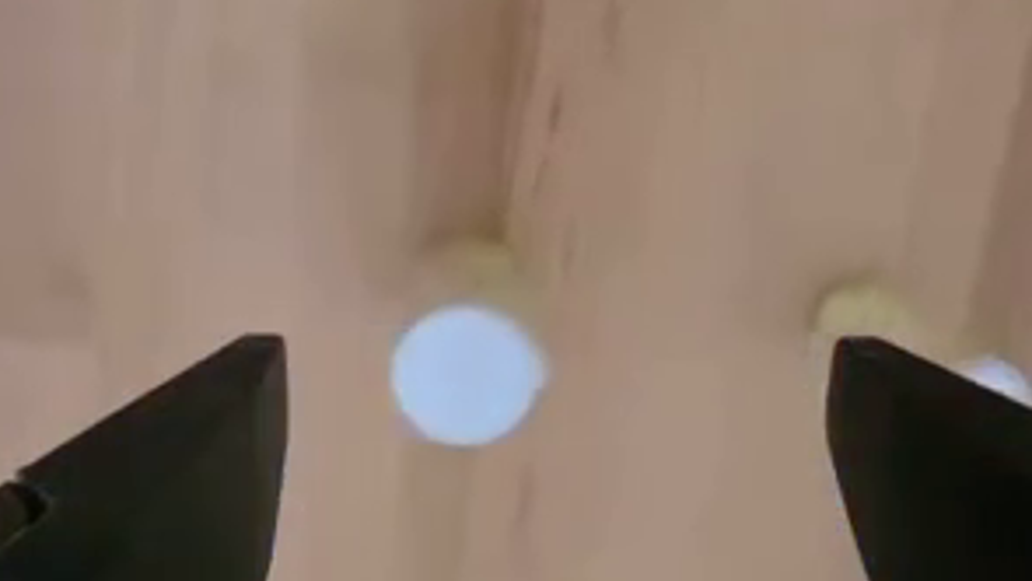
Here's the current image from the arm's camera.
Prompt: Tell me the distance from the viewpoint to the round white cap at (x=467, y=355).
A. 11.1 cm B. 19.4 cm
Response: B

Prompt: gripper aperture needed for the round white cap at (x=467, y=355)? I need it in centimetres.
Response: 2.5 cm.

